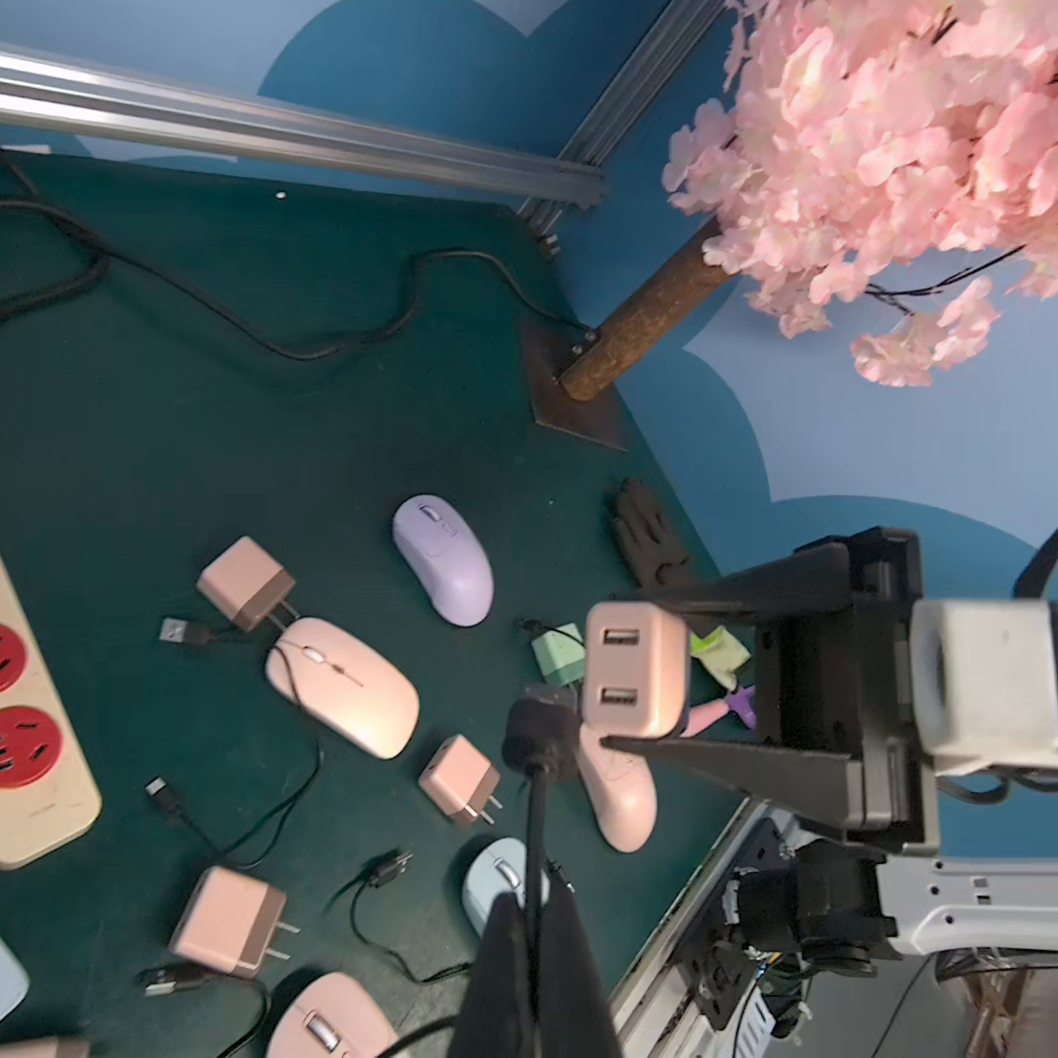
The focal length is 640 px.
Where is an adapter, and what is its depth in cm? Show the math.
Pixel: (227, 928)
Edges: (187, 904), (271, 941)
Apparent span = √((271 - 187)² + (941 - 904)²) = 92 px
Real span ≈ 4.7 cm
Distance = focal length · real span / apparent span = 640 · 4.7 / 92 = 32.7 cm
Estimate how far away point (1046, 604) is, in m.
0.167
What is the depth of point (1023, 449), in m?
0.630
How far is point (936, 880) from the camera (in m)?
0.490
